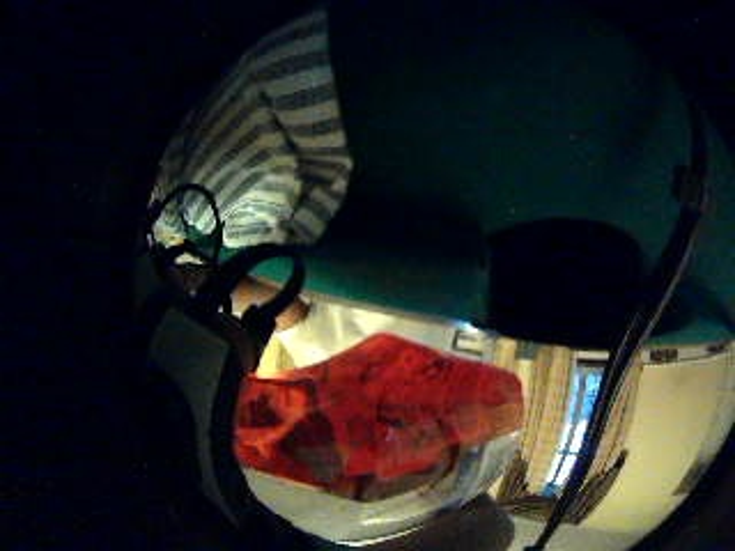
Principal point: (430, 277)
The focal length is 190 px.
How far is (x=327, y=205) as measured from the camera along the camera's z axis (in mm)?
67
